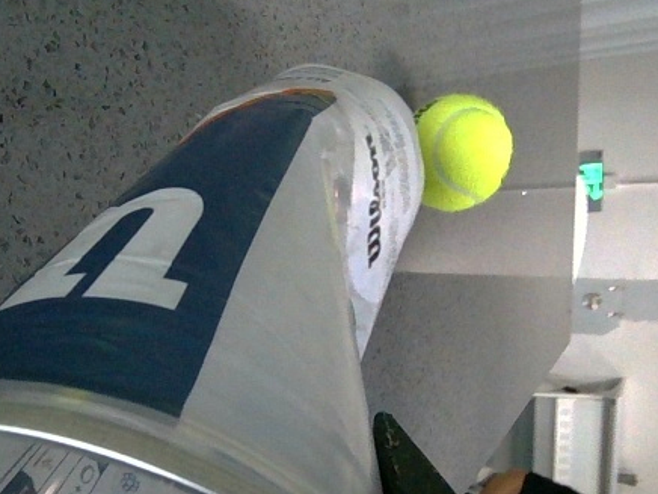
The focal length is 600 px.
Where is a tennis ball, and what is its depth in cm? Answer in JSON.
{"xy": [462, 130], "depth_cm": 33.3}
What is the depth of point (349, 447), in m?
0.077
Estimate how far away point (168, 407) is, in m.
0.063
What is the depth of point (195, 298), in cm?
7.8
